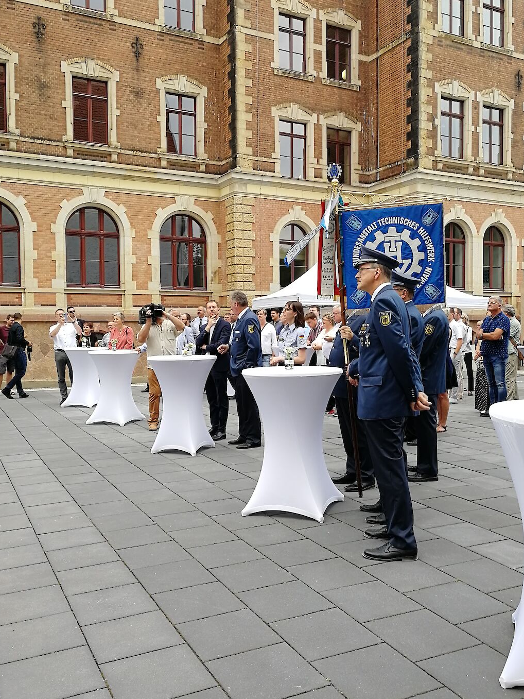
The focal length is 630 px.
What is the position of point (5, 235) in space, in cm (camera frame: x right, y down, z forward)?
(-726, -323, 1787)

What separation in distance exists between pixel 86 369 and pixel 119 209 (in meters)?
8.14

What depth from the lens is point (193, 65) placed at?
2033 centimetres

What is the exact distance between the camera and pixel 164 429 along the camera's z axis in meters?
7.78

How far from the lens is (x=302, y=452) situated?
5.17 meters

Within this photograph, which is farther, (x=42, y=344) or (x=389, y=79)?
(x=389, y=79)

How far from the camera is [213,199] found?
20.8 m

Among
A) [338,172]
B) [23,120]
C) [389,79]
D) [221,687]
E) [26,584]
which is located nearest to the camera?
[221,687]

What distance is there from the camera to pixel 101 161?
61.7ft

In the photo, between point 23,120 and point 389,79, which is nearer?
point 23,120

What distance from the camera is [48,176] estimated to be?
59.5 ft

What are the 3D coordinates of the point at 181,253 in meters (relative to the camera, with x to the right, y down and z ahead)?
(-2.62, -3.12, 20.51)

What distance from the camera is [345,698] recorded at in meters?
2.63

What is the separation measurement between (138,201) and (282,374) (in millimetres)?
15779

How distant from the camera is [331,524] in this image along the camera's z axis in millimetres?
4920

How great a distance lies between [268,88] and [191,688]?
20598mm

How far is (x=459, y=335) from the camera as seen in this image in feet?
42.6

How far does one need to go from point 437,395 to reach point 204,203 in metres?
15.0

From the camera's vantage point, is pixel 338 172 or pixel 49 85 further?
pixel 49 85

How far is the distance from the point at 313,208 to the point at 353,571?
18606 mm

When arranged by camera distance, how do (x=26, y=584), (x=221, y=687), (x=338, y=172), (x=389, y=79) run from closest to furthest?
1. (x=221, y=687)
2. (x=26, y=584)
3. (x=338, y=172)
4. (x=389, y=79)

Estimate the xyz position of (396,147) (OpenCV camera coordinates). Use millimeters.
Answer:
(4706, -7080, 22011)

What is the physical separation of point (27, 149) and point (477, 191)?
15.3 m
